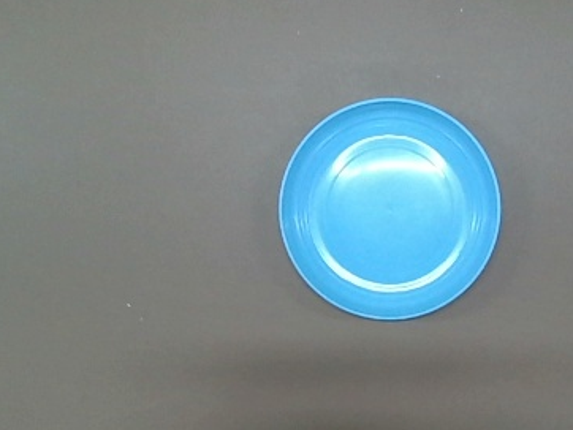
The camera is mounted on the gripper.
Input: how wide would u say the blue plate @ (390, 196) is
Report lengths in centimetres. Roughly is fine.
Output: 20 cm
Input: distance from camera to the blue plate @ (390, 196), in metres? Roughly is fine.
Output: 0.56 m
